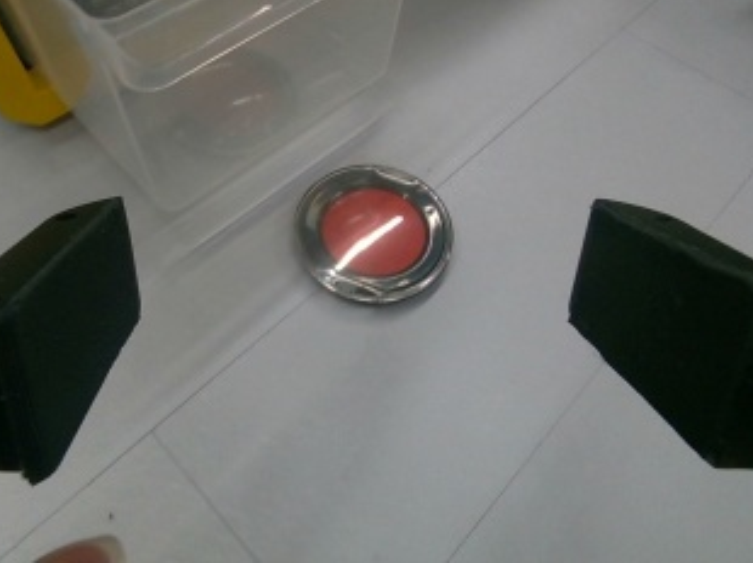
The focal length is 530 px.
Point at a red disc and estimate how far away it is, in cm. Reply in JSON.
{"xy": [372, 222], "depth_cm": 21.0}
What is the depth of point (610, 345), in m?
0.09
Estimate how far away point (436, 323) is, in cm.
19.6
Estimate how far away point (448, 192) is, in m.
0.23
